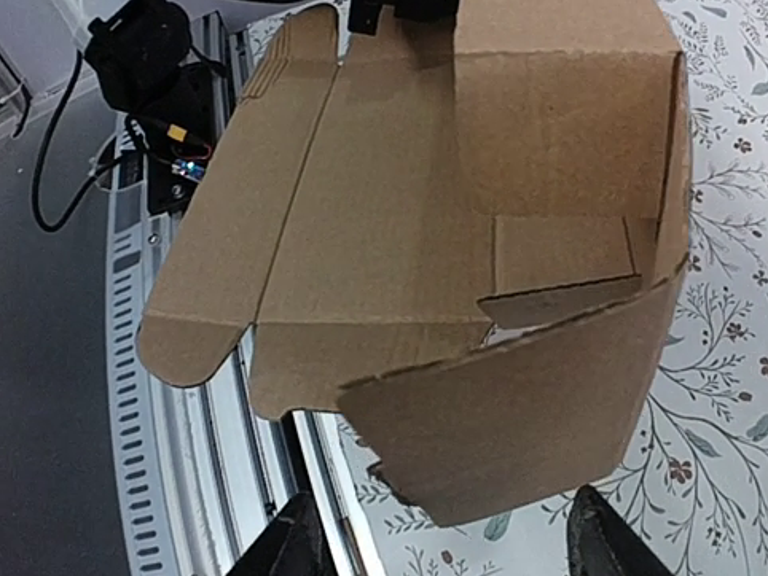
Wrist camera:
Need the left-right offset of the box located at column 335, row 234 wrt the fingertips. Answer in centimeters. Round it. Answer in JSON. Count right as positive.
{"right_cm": -4}
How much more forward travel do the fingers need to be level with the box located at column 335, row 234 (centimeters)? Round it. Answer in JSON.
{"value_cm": 13}
